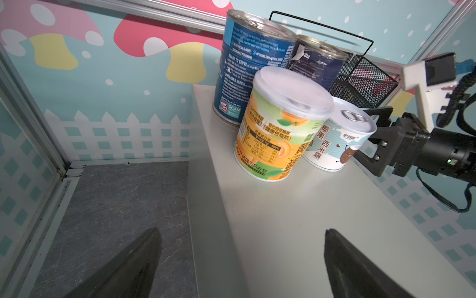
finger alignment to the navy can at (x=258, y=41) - 2 cm to the right; 10 cm up
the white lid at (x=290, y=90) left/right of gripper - right
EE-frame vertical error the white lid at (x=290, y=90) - 6 cm up
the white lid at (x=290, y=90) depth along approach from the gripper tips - 8 cm
